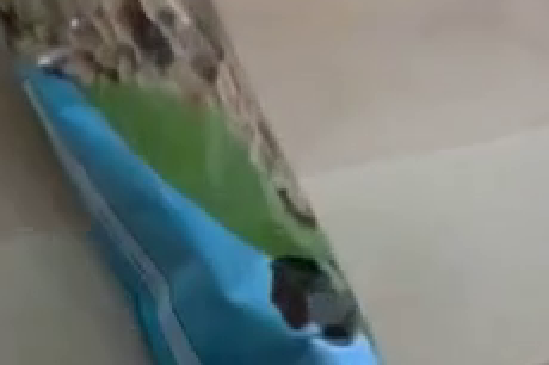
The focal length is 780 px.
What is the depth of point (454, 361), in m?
0.140
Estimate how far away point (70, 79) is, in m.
0.093
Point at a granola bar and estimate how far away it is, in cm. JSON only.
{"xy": [196, 232], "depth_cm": 9.7}
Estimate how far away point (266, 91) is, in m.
0.125
